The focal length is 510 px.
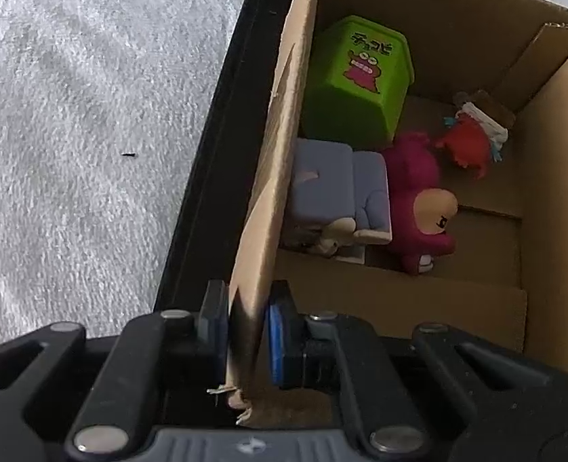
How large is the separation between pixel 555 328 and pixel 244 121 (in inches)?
7.40

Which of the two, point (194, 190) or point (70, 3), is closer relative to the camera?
point (194, 190)

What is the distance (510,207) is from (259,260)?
7.14 inches

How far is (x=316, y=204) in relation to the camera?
8.02 inches

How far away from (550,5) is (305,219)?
0.539ft

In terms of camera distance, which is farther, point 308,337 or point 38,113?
point 38,113

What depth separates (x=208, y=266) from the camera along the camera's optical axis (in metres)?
0.224

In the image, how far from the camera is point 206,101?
10.68 inches

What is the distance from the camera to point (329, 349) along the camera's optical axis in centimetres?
9.6

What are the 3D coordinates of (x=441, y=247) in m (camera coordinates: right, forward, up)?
(0.073, 0.225, -0.009)

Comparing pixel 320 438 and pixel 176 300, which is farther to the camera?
pixel 176 300

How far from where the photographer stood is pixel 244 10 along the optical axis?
26.4cm

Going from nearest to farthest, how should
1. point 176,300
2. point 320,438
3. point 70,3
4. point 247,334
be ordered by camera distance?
point 320,438, point 247,334, point 176,300, point 70,3

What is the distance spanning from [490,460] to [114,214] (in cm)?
21.2

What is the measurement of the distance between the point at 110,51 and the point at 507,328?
0.269m

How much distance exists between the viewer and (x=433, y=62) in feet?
0.837

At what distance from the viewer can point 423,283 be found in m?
0.236

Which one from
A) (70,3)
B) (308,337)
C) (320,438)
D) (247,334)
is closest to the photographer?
(320,438)

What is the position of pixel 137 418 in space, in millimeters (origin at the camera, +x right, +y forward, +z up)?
(-20, 65, -27)

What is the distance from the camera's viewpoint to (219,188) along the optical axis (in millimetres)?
239

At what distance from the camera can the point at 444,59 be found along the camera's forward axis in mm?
252

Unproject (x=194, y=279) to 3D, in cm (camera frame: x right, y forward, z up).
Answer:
(-3.9, 21.9, -2.1)

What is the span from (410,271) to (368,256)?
0.070ft
